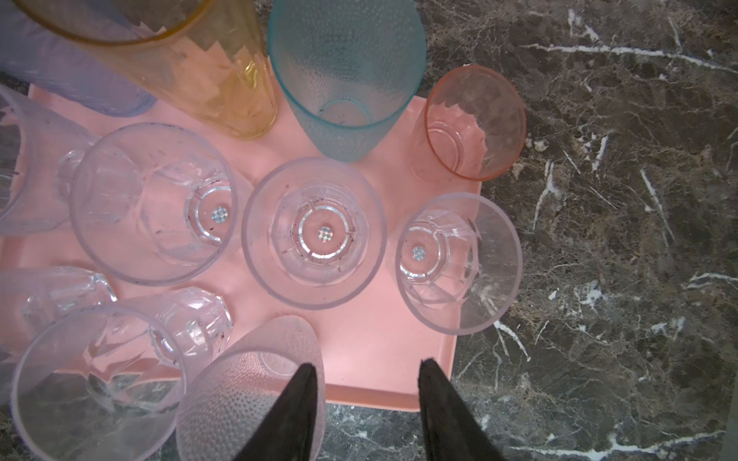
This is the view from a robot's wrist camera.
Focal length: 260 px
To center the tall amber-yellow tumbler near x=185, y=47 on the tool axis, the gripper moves 7.0 cm left and 10.2 cm up.
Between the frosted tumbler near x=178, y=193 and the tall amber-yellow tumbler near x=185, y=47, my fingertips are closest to the tall amber-yellow tumbler.
